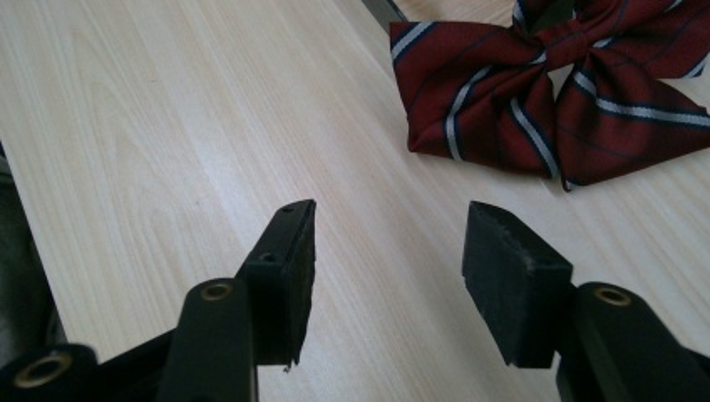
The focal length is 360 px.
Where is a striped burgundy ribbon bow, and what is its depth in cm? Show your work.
Location: (622, 123)
Edges: (401, 95), (682, 95)
Size in pixels = 682 - 401 = 281 px
True size ≈ 11.7 cm
Distance = focal length · true size / size in pixels = 360 · 11.7 / 281 = 15.0 cm
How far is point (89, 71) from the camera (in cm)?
21.9
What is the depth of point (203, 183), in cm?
19.4
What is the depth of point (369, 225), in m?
0.177
